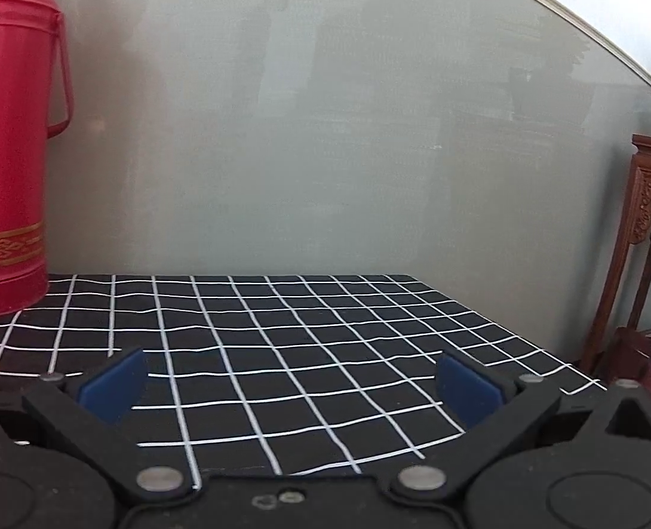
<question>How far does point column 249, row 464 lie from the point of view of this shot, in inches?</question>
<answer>9.1 inches.</answer>
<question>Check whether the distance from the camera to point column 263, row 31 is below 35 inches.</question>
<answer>Yes.</answer>
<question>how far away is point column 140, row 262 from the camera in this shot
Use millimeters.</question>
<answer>493 millimeters.</answer>
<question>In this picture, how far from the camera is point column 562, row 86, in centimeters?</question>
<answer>73.6 centimeters.</answer>
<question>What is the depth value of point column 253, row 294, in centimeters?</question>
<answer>48.5 centimeters.</answer>
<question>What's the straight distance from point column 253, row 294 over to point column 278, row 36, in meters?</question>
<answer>0.311 meters.</answer>
